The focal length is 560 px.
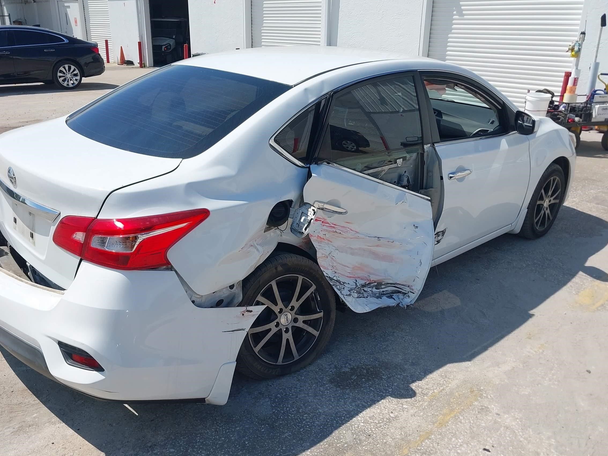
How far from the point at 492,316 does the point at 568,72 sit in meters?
7.58

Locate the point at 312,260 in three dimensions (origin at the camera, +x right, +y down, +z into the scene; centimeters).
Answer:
(5, 18, 315)

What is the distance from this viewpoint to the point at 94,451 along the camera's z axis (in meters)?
2.67

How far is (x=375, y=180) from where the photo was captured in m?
3.19

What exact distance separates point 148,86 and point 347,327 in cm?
205

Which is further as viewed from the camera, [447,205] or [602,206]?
[602,206]

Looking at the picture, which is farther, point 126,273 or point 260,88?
point 260,88

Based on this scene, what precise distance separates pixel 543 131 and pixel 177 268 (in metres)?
3.67

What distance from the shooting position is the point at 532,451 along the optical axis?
9.13 feet

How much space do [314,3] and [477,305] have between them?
1306cm

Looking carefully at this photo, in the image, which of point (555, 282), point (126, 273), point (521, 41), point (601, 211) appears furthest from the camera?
point (521, 41)

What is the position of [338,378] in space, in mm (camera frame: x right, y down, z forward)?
(197, 868, 3268)

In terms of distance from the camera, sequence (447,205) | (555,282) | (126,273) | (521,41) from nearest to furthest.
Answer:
(126,273) < (447,205) < (555,282) < (521,41)

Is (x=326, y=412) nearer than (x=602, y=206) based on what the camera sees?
Yes

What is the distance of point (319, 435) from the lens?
282 centimetres

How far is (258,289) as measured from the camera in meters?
2.87

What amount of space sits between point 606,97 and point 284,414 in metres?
7.98

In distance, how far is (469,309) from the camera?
13.4 feet

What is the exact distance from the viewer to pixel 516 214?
483 cm

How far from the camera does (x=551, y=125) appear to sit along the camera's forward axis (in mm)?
5056

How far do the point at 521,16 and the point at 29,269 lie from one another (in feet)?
35.1

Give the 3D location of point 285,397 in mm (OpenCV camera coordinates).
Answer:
(-99, 926, 3079)

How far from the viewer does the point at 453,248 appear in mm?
4167
